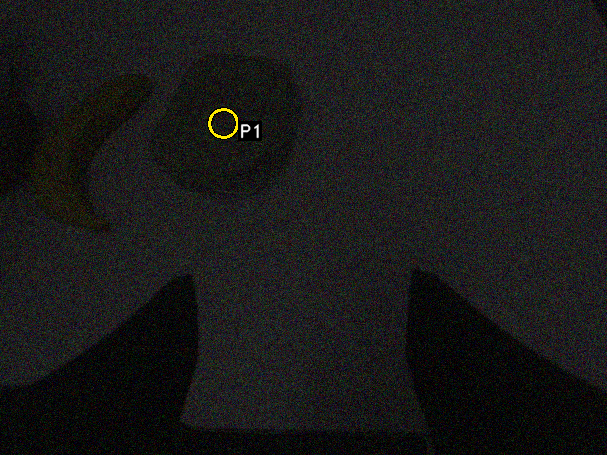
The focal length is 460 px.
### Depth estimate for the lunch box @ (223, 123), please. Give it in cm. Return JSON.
{"estimate_cm": 39.5}

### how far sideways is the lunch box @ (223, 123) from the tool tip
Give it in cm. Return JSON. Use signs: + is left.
{"left_cm": 6.1}

